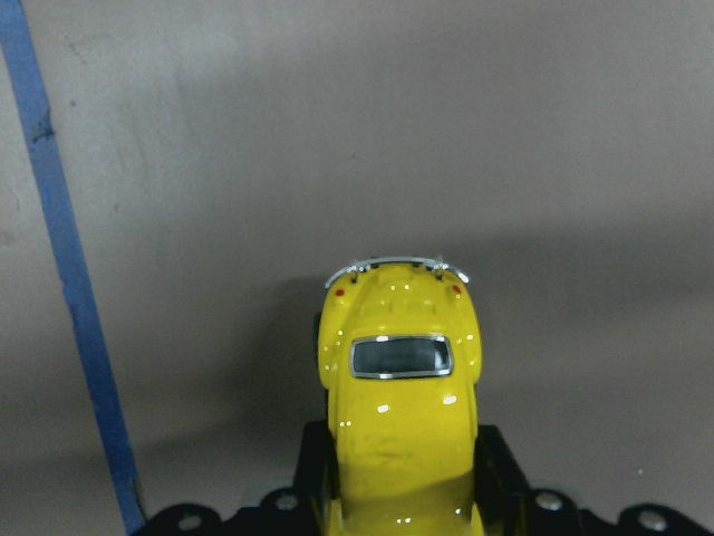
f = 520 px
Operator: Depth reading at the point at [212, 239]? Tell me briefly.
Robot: About 184 mm.
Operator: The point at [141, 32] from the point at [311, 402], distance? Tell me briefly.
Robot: Close to 143 mm.
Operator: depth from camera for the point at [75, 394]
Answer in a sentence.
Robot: I'd estimate 194 mm.
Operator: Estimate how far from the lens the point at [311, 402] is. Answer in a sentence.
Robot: Its depth is about 197 mm.
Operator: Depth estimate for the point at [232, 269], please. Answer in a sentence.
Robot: That's 186 mm.
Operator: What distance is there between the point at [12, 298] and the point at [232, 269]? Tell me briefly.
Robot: Just about 81 mm.
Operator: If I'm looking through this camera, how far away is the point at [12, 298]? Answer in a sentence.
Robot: The camera is 187 mm from the point at [12, 298].
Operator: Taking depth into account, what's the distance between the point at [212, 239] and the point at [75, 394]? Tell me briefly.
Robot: Looks like 81 mm.
